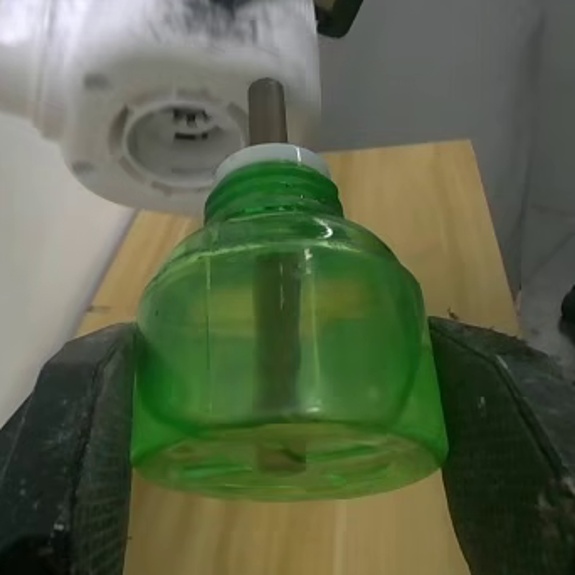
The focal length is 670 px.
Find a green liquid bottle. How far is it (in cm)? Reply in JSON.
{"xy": [286, 382], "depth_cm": 8.1}
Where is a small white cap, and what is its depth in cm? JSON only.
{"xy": [264, 153], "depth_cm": 10.4}
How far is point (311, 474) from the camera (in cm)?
9.4
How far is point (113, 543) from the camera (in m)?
0.072
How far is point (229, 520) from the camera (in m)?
0.313
